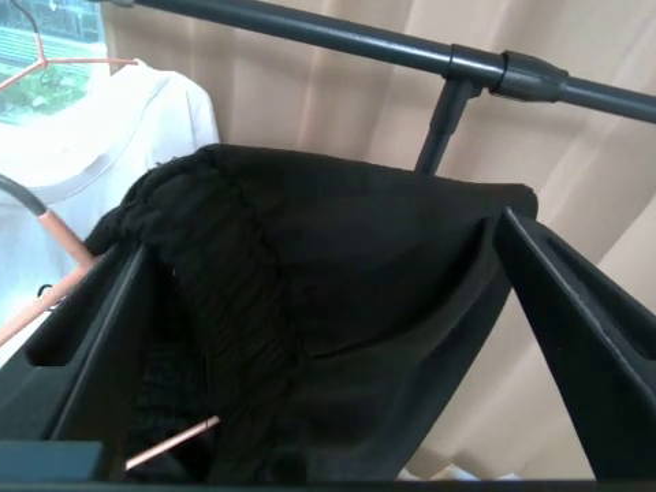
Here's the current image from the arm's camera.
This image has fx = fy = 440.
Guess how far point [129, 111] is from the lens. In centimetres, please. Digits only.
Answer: 47.4
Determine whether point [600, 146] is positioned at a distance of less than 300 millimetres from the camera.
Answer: Nope.
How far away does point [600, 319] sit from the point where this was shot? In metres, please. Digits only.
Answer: 0.106
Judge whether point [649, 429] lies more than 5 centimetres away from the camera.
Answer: Yep.
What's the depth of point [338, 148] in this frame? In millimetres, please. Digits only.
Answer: 639
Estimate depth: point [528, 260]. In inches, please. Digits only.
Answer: 5.3
